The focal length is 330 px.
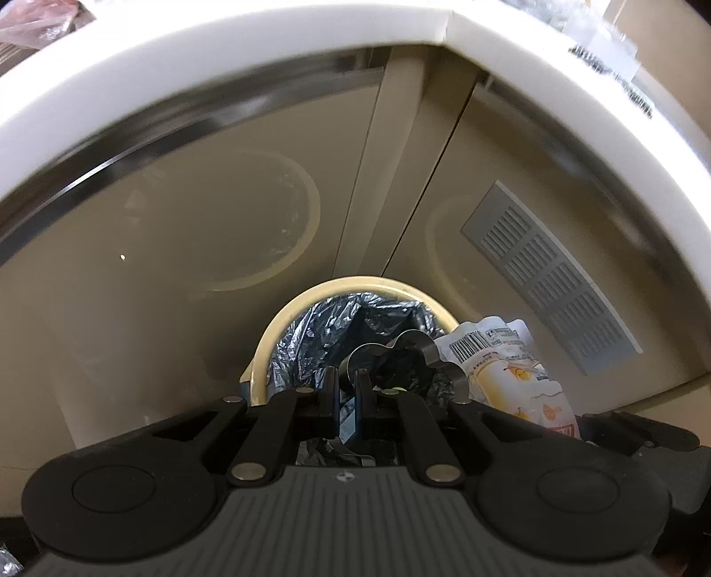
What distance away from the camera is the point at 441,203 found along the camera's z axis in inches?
14.10

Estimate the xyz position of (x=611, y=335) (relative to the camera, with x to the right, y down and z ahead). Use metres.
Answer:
(0.270, 0.041, 0.257)

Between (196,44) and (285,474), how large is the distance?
17.0cm

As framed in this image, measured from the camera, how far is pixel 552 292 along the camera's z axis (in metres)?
0.299

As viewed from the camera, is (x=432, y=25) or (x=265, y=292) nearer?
(x=432, y=25)

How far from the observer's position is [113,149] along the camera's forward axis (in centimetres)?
12.6

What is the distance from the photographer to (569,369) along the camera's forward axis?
0.325m

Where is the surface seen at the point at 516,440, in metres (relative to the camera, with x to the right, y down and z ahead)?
(0.044, 0.038, 0.073)

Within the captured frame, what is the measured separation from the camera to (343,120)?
0.797 feet

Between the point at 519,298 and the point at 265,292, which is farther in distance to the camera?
the point at 265,292

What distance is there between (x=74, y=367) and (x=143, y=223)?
14.7 cm

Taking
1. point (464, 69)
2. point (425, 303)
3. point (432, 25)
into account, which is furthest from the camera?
point (425, 303)

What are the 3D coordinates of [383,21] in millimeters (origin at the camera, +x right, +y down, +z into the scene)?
(24, -184, 165)

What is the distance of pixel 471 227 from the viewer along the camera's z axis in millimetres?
344

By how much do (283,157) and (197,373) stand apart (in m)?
0.304

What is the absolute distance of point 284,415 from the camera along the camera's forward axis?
3.36 inches

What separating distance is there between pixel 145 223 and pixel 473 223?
313 millimetres

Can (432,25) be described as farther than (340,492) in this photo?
Yes

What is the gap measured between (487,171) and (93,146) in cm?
31.8

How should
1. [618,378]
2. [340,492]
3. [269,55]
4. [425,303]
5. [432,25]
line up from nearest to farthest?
[340,492], [269,55], [432,25], [618,378], [425,303]

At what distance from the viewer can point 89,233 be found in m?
0.149

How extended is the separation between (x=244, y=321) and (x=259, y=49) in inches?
12.49

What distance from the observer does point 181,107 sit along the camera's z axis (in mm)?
139
